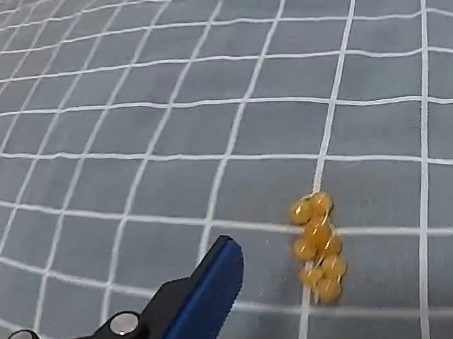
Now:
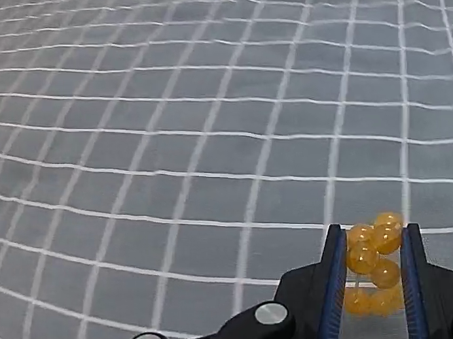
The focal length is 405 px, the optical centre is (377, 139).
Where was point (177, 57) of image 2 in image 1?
[104, 23]
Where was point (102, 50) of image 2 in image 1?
[42, 26]
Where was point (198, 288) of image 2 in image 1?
[69, 286]
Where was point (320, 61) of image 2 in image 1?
[252, 9]
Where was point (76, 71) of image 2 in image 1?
[16, 52]
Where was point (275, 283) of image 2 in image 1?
[145, 291]
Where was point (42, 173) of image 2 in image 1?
out of view
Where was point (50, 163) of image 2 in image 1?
out of view
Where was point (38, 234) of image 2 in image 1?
out of view
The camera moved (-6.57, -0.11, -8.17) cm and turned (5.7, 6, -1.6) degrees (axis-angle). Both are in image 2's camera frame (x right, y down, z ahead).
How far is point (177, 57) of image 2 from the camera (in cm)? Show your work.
Same point in image 1: (104, 23)
Lens distortion: too large to triangulate
Estimated depth: about 33.0 cm
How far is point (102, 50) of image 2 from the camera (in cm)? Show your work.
Same point in image 1: (42, 26)
Lens distortion: too large to triangulate
Estimated depth: about 33.0 cm
